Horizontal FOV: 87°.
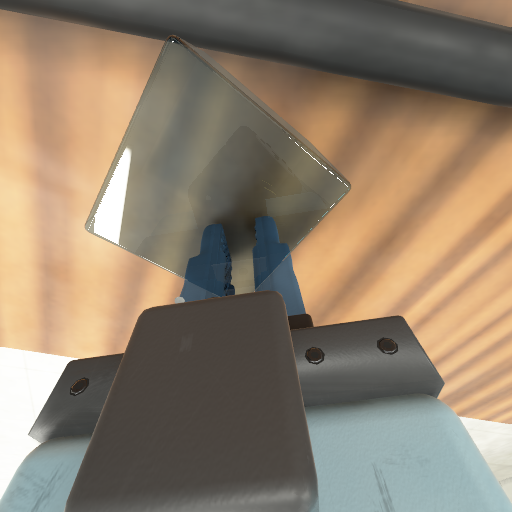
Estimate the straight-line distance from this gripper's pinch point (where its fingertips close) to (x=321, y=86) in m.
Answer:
0.085

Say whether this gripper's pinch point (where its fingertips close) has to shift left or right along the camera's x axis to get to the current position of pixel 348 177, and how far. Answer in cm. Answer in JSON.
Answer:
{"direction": "right", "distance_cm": 5.7}

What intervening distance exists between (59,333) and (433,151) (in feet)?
0.892

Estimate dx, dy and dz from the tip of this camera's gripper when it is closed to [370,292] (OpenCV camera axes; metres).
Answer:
(0.091, 0.035, 0.037)

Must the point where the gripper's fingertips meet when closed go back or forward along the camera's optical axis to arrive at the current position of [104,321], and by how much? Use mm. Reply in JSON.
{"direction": "forward", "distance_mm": 40}

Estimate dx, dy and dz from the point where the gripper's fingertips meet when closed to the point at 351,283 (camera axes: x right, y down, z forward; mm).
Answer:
(75, 28, 30)

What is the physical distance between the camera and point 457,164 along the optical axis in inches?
5.54

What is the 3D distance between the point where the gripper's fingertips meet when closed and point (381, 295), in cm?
11.4

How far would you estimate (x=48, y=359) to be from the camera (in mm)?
1692

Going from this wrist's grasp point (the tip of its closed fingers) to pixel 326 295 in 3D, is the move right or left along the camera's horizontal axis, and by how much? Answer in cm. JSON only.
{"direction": "right", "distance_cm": 5.9}

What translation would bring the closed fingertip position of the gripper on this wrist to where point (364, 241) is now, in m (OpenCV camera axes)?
(0.075, 0.000, 0.009)

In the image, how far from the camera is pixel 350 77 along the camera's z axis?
0.378ft

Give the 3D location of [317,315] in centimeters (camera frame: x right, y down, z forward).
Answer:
(4.7, 4.6, 20.7)

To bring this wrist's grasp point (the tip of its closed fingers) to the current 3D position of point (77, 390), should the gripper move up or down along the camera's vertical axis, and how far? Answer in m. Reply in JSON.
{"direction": "down", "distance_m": 0.043}

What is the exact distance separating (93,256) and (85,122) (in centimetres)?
7.7

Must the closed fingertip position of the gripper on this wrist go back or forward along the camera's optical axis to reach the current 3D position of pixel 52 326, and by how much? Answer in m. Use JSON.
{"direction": "forward", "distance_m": 0.041}

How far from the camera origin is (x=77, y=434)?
62 mm

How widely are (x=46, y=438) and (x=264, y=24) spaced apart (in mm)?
131

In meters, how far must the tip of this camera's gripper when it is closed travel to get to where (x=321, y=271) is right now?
0.060

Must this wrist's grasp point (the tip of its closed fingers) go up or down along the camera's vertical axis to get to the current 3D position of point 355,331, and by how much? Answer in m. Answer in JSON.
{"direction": "down", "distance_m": 0.029}
